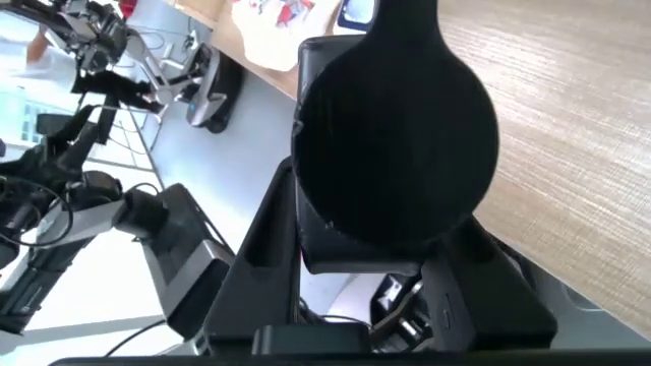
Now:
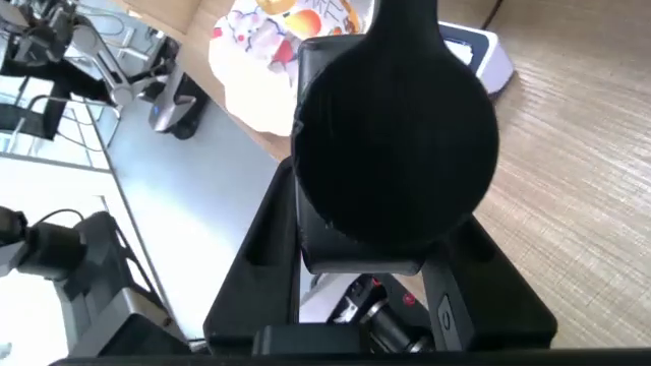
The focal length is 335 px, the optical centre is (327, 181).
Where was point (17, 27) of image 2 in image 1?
[86, 38]
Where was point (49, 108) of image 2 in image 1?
[102, 116]
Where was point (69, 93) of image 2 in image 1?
[119, 102]
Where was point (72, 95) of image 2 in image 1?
[121, 104]
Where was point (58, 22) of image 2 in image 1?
[115, 33]
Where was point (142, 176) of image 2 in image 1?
[182, 170]
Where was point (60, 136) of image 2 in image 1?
[111, 141]
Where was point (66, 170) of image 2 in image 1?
[117, 169]
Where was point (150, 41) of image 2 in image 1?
[185, 53]
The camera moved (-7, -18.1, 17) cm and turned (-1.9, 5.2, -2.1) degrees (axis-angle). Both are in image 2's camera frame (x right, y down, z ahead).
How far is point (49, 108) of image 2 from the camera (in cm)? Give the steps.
Same point in image 1: (102, 116)
Lens distortion: small
Corrected for the turn = (102, 116) rotated by (1.9, -5.2, 2.1) degrees = (56, 90)
Parallax in y = 90 - 108 = -18 px
Pixels from centre = 90 - 181 = -91 px
Depth = (focal length × move down - pixels from centre × move ahead) / parallax = (335 × (-18.1) - (-91) × 17) / (-18) = (-6063.5 - (-1547)) / (-18) = -4516.5 / (-18) = 250.9 cm
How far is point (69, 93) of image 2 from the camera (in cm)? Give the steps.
Same point in image 1: (119, 102)
Lens distortion: small
Corrected for the turn = (119, 102) rotated by (1.9, -5.2, 2.1) degrees = (76, 76)
Parallax in y = 76 - 93 = -17 px
Pixels from centre = 76 - 181 = -105 px
Depth = (focal length × move down - pixels from centre × move ahead) / parallax = (335 × (-18.1) - (-105) × 17) / (-17) = (-6063.5 - (-1785)) / (-17) = -4278.5 / (-17) = 251.7 cm
